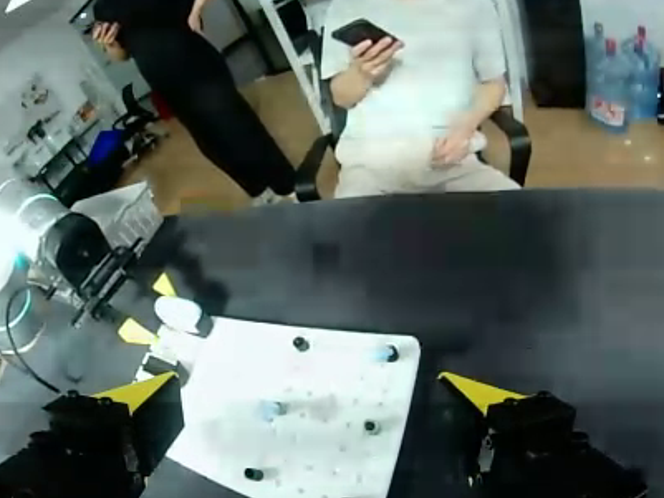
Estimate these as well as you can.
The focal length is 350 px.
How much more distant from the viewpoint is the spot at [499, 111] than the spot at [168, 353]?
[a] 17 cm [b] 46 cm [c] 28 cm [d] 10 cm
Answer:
b
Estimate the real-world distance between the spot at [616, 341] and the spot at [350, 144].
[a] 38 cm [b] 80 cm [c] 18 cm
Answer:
b
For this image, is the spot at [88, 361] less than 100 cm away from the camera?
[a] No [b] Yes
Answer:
b
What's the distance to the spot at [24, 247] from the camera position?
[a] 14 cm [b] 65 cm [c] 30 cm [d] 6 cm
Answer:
c
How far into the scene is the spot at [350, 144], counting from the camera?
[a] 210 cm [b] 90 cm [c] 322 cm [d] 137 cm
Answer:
b
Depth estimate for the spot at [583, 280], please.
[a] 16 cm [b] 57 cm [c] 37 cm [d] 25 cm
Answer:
d
